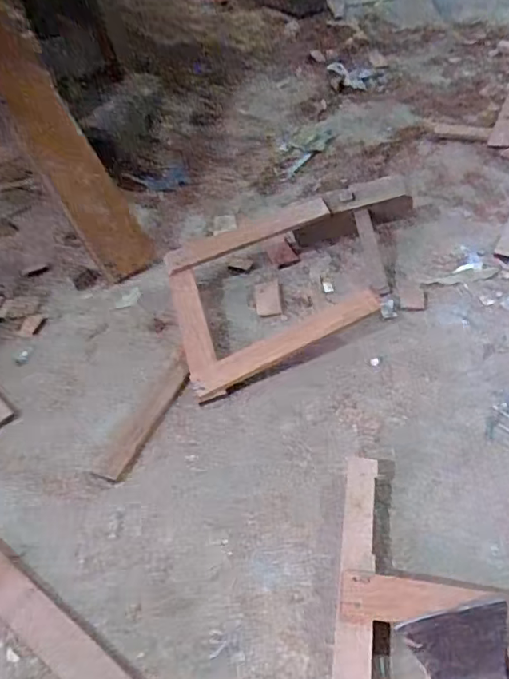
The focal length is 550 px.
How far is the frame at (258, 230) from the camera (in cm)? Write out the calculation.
Edge pixels: (170, 296), (411, 204)
True size ≈ 35.4 cm
Apparent size = √((411 − 170)² + (296 − 204)²) = 258 px
Distance from the camera = focal length × true size / apparent size = 550 × 35.4 / 258 = 75.5 cm
